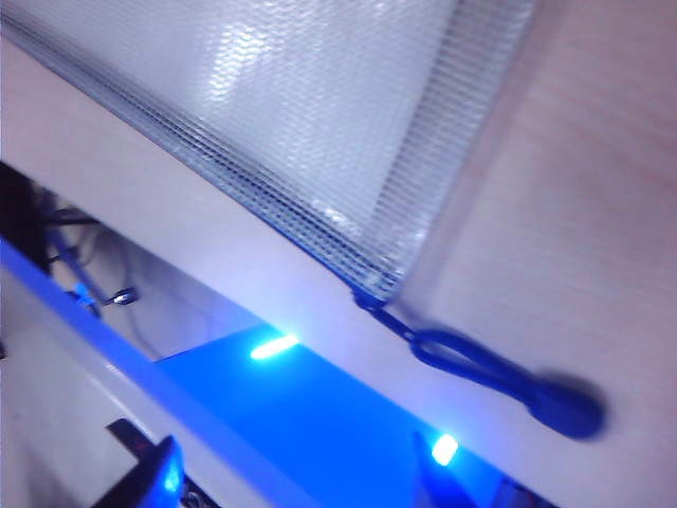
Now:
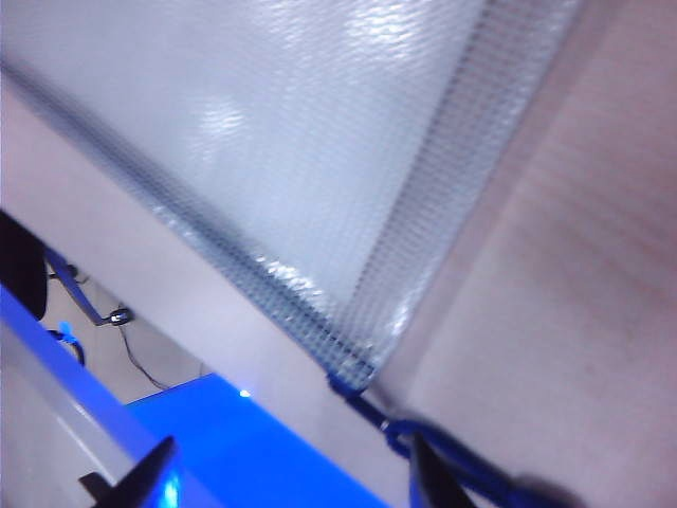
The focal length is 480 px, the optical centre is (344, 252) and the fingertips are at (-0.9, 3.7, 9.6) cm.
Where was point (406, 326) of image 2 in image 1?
[427, 237]
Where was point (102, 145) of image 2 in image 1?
[111, 90]
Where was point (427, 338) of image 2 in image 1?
[447, 250]
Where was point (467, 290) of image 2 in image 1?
[484, 197]
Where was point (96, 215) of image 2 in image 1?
[110, 162]
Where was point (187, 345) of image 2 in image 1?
[212, 284]
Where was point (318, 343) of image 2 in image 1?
[342, 261]
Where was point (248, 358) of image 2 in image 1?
[273, 287]
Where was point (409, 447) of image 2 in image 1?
[433, 354]
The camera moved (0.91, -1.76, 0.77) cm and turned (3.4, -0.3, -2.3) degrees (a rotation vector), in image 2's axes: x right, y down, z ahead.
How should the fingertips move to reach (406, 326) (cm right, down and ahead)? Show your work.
Same point in image 1: (427, 237)
Lens distortion: small
Without the rotation = (427, 237) rotated by (-3.4, 0.3, 2.3) degrees = (430, 269)
Shift in y = 269 − 326 = -57 px
Pixels from centre = 269 − 252 = 17 px
Depth = (focal length × move down − pixels from centre × move ahead) / shift = (480 × (-1.76) − 17 × 0.77) / (-57) = (-844.8 − 13.09) / (-57) = -857.89 / (-57) = 15.1 cm
Right of the camera = (x − centre x) × depth / focal length = (406 − 344) × 15.1 / 480 = 2.0 cm
Down from the camera = (y − centre y) × depth / focal length = (326 − 252) × 15.1 / 480 = 2.3 cm
From the fingertips = (right, down, depth) − fingertips = (2.0, 2.3, 15.1) − (-0.9, 3.7, 9.6) = (2.9, -1.4, 5.5) cm
Between the fingers? no
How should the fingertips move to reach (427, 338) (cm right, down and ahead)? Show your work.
Same point in image 1: (447, 250)
Lens distortion: small
Without the rotation = (447, 250) rotated by (-3.4, 0.3, 2.3) degrees = (449, 283)
Shift in y = 283 − 338 = -55 px
Pixels from centre = 283 − 252 = 31 px
Depth = (focal length × move down − pixels from centre × move ahead) / shift = (480 × (-1.76) − 31 × 0.77) / (-55) = (-844.8 − 23.87) / (-55) = -868.67 / (-55) = 15.8 cm
Right of the camera = (x − centre x) × depth / focal length = (427 − 344) × 15.8 / 480 = 2.7 cm
Down from the camera = (y − centre y) × depth / focal length = (338 − 252) × 15.8 / 480 = 2.8 cm
From the fingertips = (right, down, depth) − fingertips = (2.7, 2.8, 15.8) − (-0.9, 3.7, 9.6) = (3.6, -0.9, 6.2) cm
Between the fingers? no
